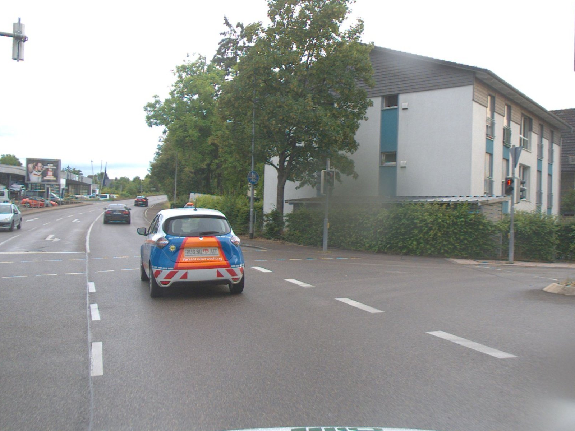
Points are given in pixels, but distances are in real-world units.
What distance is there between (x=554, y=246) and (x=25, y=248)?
68.5 feet

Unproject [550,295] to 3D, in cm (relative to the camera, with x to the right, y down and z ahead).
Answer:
(521, 150, 1133)

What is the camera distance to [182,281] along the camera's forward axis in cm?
969

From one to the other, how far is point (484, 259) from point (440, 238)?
183 cm

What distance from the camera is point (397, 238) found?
907 inches

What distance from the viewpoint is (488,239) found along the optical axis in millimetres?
22518

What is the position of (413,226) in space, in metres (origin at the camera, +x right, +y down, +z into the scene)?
(4.99, 0.41, 22.81)

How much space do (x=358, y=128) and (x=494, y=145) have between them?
8.22m

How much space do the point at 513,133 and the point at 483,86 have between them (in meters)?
5.18

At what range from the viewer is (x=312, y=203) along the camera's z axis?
91.4 ft

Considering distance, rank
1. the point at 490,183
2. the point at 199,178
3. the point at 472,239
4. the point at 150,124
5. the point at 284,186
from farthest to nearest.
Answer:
the point at 199,178
the point at 150,124
the point at 284,186
the point at 490,183
the point at 472,239

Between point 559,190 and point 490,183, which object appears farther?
point 559,190

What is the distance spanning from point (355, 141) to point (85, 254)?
1620 cm

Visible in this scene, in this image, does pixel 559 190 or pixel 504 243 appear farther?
pixel 559 190

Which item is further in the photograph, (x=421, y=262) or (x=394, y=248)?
(x=394, y=248)

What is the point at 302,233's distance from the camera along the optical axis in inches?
995

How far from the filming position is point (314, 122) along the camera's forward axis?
25160 mm

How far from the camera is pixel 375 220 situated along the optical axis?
23.4 metres

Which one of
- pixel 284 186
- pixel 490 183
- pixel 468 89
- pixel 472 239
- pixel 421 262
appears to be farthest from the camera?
pixel 284 186

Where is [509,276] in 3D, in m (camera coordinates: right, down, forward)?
(5.95, 1.56, 15.40)

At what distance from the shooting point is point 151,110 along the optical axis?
56095 millimetres

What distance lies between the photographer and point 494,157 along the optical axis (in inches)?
1176

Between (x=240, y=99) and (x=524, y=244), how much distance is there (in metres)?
13.4
